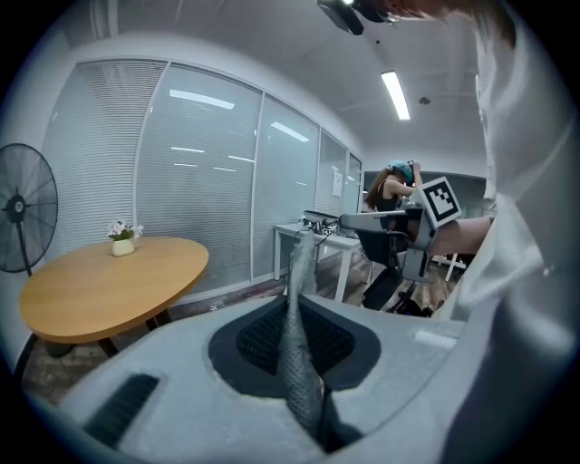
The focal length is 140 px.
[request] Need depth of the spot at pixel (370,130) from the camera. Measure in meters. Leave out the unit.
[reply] 3.11
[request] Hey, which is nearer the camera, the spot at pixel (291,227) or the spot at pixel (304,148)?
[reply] spot at pixel (291,227)
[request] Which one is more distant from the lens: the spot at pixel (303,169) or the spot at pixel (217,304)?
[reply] spot at pixel (303,169)
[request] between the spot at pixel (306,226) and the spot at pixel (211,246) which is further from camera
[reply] spot at pixel (306,226)
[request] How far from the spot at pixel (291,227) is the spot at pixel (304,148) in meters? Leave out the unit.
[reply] 1.21
